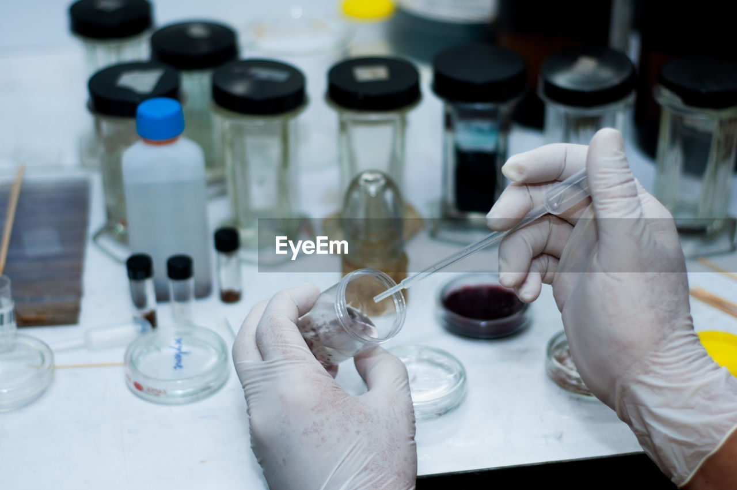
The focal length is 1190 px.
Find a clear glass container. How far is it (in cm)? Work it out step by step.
Location: (121, 133)
Edges: (104, 249), (132, 63)
Apparent size = √((132 − 104)² + (249 − 63)²) = 188 px
Real size ≈ 12.7 cm
Distance from the camera = focal length × real size / apparent size = 1190 × 12.7 / 188 = 80.4 cm
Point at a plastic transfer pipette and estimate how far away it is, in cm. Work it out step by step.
Location: (549, 205)
Edges: (375, 301), (586, 183)
Apparent size = √((586 − 375)² + (301 − 183)²) = 242 px
Real size ≈ 13.7 cm
Distance from the camera = focal length × real size / apparent size = 1190 × 13.7 / 242 = 67.4 cm
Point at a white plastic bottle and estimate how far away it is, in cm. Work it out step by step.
Location: (166, 193)
Edges: (153, 99), (197, 297)
Apparent size = √((197 − 153)² + (297 − 99)²) = 203 px
Real size ≈ 12.8 cm
Distance from the camera = focal length × real size / apparent size = 1190 × 12.8 / 203 = 75.0 cm
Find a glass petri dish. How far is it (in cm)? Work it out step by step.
Location: (176, 365)
Edges: (125, 371), (227, 358)
Apparent size = √((227 − 125)² + (371 − 358)²) = 103 px
Real size ≈ 6.3 cm
Distance from the camera = focal length × real size / apparent size = 1190 × 6.3 / 103 = 72.8 cm
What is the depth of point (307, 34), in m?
1.00
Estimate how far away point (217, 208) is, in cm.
88.3
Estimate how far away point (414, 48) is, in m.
1.08
